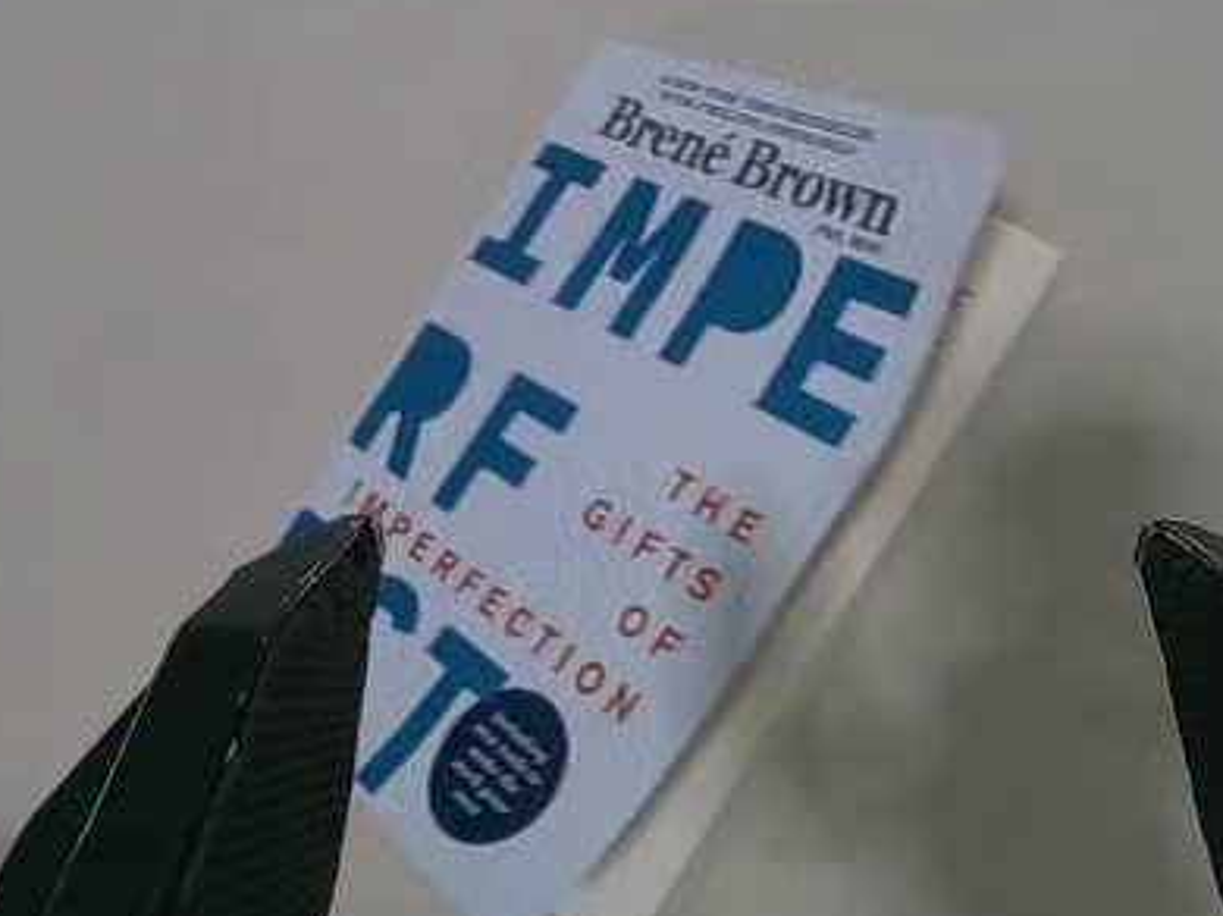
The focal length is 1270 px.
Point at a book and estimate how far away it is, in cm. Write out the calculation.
Position in the image: (656, 506)
Edges: (376, 808), (843, 97)
Span in the image = √((843 - 376)² + (808 - 97)²) = 851 px
Physical span ≈ 19.9 cm
Distance from the camera = focal length · physical span / span in the image = 1270 · 19.9 / 851 = 29.7 cm
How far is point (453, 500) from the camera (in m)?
0.30
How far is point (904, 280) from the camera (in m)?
0.28
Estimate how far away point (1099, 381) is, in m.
0.28
